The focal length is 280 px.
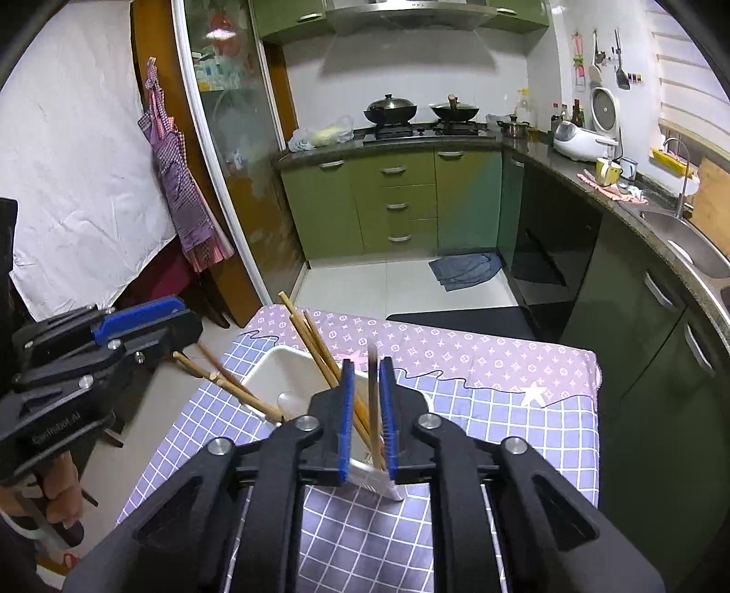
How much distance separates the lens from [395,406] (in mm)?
86

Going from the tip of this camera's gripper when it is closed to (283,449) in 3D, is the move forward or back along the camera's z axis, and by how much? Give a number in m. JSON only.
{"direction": "back", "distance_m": 0.064}

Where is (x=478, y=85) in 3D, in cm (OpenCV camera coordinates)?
(80.5, -148.9, 139.6)

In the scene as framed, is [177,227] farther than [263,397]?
Yes

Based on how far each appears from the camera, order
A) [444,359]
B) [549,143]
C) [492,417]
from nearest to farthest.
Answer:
[492,417], [444,359], [549,143]

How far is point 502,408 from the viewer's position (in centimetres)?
30.6

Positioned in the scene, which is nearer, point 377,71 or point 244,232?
point 244,232

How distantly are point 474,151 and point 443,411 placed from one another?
4.728 ft

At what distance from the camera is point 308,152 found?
4.780ft

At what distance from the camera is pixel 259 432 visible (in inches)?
13.04

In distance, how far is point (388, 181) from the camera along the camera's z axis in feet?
4.805

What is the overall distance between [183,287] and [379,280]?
1.158m

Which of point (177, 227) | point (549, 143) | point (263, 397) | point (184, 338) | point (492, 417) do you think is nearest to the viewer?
point (184, 338)

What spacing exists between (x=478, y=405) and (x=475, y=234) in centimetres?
155.1

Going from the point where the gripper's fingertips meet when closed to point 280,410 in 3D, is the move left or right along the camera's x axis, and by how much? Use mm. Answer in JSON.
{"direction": "left", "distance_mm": 58}

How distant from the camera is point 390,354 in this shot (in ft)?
1.328

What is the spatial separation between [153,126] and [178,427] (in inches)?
45.70

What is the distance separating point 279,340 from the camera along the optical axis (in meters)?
0.464

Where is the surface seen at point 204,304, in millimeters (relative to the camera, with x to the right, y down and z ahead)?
(-945, 18, 1496)

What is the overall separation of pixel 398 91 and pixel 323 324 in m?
1.807

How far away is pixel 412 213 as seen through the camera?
1.590 m

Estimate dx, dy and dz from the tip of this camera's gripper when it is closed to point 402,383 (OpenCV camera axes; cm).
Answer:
(5.2, 7.5, 23.4)

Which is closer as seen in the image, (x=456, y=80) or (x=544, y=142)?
(x=544, y=142)

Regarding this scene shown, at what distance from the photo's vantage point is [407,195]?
1516 millimetres

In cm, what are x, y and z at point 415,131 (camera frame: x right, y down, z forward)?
(31.7, -101.8, 144.5)

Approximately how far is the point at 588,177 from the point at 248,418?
1.182 m

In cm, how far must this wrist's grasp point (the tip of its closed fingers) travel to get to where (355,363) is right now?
27.9
